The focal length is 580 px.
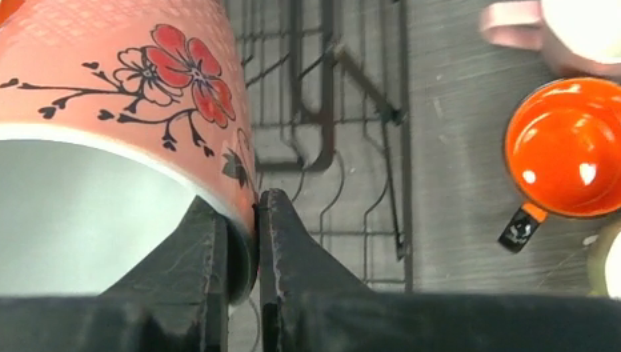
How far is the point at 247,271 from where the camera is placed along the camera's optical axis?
12.2 cm

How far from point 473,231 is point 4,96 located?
0.408 meters

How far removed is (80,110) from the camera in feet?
0.324

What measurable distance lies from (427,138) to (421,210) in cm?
5.8

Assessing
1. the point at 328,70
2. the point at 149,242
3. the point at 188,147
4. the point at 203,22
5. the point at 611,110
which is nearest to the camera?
the point at 188,147

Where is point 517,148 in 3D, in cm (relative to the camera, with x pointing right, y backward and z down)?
(13.5, -39.1, -1.9)

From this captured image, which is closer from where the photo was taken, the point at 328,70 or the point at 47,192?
the point at 47,192

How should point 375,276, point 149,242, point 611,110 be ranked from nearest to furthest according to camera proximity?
1. point 149,242
2. point 611,110
3. point 375,276

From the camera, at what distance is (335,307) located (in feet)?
0.118

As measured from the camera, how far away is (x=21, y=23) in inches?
4.64

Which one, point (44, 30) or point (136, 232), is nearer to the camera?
point (44, 30)

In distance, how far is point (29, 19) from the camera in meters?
0.119

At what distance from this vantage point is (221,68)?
0.446 ft

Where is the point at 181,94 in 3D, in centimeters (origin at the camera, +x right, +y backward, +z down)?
(-2.7, -11.6, -1.7)

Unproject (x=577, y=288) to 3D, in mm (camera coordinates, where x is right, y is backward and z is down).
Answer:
(190, -438, 80)

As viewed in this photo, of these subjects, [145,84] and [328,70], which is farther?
[328,70]

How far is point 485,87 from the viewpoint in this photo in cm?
46.4

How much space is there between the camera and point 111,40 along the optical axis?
11.6 centimetres

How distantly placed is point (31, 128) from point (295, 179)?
1.278 ft

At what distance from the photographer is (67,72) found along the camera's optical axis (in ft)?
0.344

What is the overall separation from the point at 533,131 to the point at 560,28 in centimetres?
7.7

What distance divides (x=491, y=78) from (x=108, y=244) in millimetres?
374

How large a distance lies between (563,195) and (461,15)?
168mm
